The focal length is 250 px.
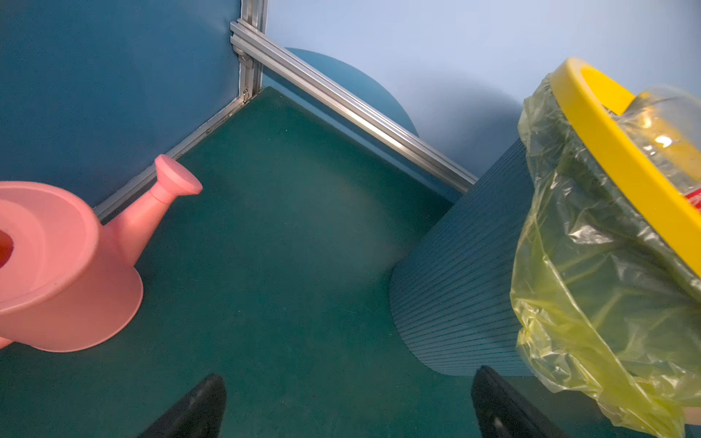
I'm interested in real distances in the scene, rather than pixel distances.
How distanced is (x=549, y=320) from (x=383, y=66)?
0.42 metres

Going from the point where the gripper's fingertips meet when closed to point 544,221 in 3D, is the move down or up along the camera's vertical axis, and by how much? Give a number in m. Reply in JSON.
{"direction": "up", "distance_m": 0.064}

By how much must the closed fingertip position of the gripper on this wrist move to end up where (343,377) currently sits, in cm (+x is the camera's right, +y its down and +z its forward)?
(-0.3, 10.8, 21.7)

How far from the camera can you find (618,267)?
13.9 cm

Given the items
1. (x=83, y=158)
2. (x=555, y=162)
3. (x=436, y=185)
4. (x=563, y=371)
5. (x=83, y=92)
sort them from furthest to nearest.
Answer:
(x=436, y=185), (x=83, y=158), (x=83, y=92), (x=563, y=371), (x=555, y=162)

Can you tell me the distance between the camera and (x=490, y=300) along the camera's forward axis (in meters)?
0.23

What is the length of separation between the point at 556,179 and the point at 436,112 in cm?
33.6

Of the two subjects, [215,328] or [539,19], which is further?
[539,19]

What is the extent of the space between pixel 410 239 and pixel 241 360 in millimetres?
329

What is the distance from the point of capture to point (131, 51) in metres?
0.28

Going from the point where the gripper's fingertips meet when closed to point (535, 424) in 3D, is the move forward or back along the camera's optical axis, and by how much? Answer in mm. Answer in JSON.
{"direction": "back", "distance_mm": 29}

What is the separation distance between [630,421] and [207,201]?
1.544 feet

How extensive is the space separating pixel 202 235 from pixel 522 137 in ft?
1.16

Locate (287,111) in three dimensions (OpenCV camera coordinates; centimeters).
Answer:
(-11.8, -24.2, 49.4)

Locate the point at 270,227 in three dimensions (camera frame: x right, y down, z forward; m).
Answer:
(-0.112, -0.019, 0.366)

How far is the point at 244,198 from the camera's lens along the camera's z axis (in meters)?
0.37

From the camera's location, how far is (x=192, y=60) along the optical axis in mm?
360

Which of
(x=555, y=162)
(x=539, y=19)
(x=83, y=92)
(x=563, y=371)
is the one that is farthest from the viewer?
(x=539, y=19)

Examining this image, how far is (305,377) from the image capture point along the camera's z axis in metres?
0.29

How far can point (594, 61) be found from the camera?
1.110 ft

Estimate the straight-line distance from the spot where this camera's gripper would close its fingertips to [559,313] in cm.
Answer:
16.7

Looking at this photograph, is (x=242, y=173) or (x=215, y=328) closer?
(x=215, y=328)

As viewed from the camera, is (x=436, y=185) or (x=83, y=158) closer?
(x=83, y=158)

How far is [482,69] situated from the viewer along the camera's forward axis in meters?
0.38

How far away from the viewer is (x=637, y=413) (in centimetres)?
16.6

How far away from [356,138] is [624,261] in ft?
1.54

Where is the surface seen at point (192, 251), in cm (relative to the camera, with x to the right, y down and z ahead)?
(-19.2, 1.2, 31.0)
